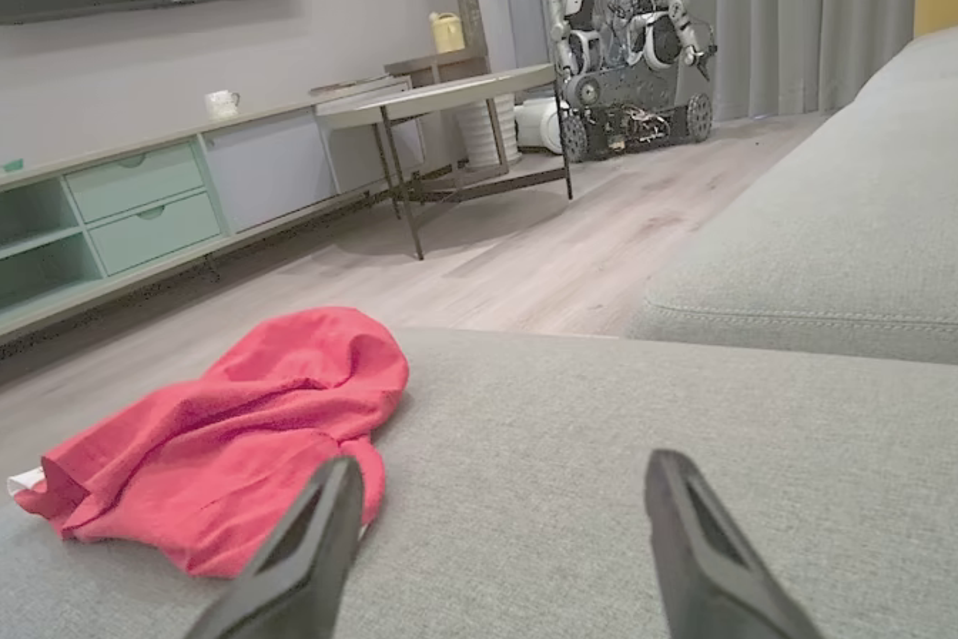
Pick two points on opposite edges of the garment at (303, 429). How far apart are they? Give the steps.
Physical span ≈ 17.7 cm
Edges: (123, 539), (408, 367)
Span in pixels = √((408 − 123)² + (539 − 367)²) = 333 px
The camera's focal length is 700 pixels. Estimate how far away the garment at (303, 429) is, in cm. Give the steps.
Distance from the camera = focal length × physical span ÷ span in pixels = 700 × 17.7 ÷ 333 = 37.2 cm
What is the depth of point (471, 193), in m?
2.502
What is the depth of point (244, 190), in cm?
230.3
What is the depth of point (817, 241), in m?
0.593
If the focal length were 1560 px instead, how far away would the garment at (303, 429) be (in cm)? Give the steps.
Distance from the camera = focal length × physical span ÷ span in pixels = 1560 × 17.7 ÷ 333 = 82.9 cm
